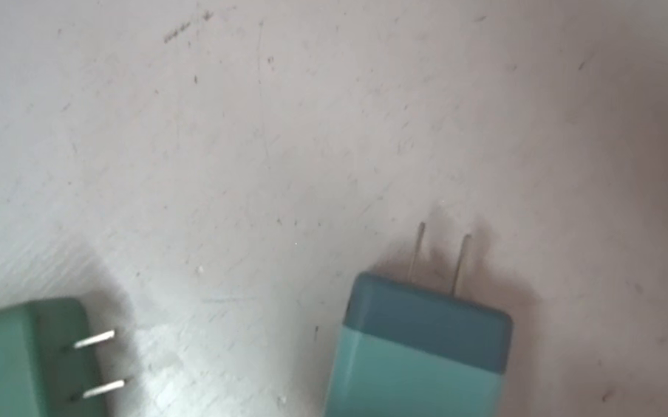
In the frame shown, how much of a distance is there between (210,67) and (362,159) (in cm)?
5.7

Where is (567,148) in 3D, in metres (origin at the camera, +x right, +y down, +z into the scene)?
(0.071, -0.017, 0.150)

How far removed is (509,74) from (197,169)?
10.2cm

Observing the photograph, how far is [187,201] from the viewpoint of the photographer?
0.157 m

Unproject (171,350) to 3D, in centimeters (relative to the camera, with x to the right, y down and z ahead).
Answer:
(-4.9, 4.0, 15.2)

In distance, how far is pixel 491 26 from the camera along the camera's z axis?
0.513 ft

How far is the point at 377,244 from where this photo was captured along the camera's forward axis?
0.495ft

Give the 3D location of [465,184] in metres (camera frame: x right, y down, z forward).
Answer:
(0.040, -0.007, 0.151)

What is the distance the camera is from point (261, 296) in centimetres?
15.2

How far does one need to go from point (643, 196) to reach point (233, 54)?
0.438 ft

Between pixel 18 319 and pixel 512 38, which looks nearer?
pixel 18 319

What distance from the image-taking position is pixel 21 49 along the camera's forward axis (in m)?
0.167

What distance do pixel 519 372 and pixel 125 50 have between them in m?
0.155

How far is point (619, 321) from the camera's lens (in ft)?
0.471

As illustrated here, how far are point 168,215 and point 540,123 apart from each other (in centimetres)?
11.9

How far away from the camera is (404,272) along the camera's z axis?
15.0cm

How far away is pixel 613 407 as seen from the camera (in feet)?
0.463

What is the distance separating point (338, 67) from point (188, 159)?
55 mm

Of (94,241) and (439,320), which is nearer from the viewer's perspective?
(439,320)

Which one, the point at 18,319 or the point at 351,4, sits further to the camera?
the point at 351,4

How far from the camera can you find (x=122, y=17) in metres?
0.166
